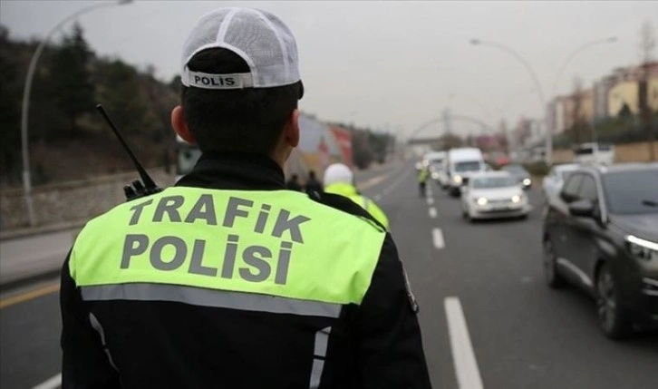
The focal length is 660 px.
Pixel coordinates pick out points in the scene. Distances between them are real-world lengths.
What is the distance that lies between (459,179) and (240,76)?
113 ft

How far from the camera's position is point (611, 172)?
760 centimetres

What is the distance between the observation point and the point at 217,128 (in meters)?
1.45

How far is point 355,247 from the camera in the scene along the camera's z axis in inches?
52.1

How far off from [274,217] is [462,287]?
8.24 metres

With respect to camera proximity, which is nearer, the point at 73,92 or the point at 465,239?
the point at 465,239

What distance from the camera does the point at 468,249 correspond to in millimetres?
13609

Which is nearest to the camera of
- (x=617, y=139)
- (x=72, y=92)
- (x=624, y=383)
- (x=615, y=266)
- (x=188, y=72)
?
(x=188, y=72)

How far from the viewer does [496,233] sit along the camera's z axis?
16547 millimetres

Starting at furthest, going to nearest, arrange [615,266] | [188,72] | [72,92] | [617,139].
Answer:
1. [617,139]
2. [72,92]
3. [615,266]
4. [188,72]

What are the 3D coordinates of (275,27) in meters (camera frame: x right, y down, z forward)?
(-0.12, -0.37, 1.46)

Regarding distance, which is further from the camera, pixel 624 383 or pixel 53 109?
pixel 53 109

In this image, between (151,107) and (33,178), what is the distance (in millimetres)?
8881

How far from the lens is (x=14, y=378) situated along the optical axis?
575cm

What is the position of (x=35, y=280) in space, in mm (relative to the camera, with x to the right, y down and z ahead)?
(-5303, 1557, 11938)

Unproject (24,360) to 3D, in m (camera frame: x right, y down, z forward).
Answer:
(-2.91, 1.59, 6.32)

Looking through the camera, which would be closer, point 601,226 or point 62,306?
point 62,306

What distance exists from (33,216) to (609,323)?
24.8 m

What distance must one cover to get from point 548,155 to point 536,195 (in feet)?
41.3

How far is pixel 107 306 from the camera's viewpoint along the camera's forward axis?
138 cm

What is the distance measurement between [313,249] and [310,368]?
23 centimetres

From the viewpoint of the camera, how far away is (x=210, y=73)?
1408 millimetres

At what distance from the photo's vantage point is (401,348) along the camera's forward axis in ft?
4.32
